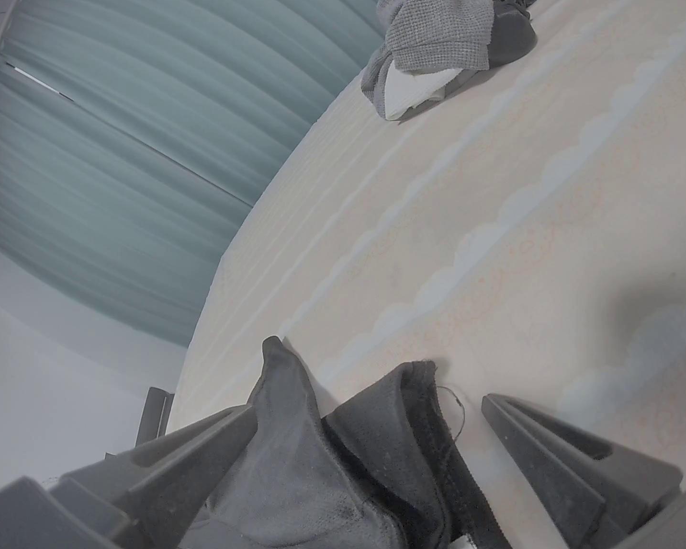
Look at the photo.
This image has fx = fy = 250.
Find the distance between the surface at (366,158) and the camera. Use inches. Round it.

roughly 10 inches

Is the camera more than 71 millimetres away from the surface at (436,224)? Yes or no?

yes

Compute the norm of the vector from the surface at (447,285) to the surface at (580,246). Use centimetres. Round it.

roughly 6 centimetres

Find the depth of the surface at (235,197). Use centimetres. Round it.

roughly 140 centimetres

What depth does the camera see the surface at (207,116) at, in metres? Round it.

roughly 1.10 metres

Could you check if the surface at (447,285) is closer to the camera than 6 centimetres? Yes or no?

no

